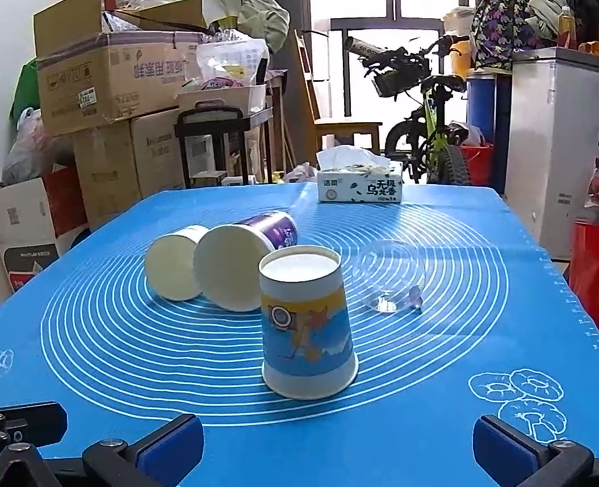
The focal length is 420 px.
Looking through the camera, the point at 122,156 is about 40.4in away.
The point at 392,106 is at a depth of 118.6in.
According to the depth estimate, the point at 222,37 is 51.1in from the camera.
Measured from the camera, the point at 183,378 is 11.7in away.
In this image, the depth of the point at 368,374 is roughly 11.2in.
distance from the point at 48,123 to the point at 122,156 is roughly 9.7in
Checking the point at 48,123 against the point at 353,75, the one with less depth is the point at 48,123.
